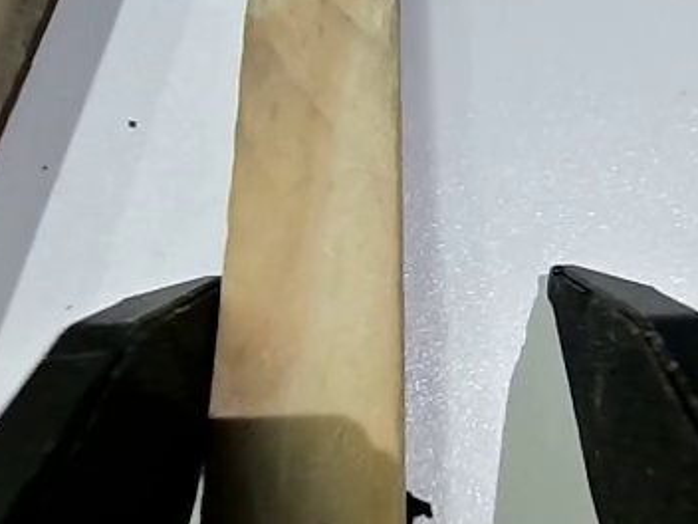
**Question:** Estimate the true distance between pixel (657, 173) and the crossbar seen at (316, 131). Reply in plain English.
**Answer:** In the real scene, pixel (657, 173) and the crossbar seen at (316, 131) are separated by 6.8 cm, point to point.

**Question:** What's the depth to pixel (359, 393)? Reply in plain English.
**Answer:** From the look of it, pixel (359, 393) is 8.4 cm from the camera.

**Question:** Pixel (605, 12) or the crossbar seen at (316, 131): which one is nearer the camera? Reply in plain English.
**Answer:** Depth-wise, of pixel (605, 12) and the crossbar seen at (316, 131), the nearer is the crossbar seen at (316, 131).

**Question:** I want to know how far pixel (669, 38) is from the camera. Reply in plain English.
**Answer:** The camera sees pixel (669, 38) at a depth of 12.6 cm.

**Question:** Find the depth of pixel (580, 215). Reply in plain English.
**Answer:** Pixel (580, 215) sits 11.6 cm from the camera.

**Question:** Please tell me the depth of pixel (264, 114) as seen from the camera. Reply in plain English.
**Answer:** The estimated depth of pixel (264, 114) from the camera is 10.6 cm.

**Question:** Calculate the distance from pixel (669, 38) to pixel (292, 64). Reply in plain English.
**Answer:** A string stretched from pixel (669, 38) to pixel (292, 64) would measure 8.1 cm.

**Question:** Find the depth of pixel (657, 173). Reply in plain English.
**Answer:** The z-distance from the camera to pixel (657, 173) is 11.6 cm.

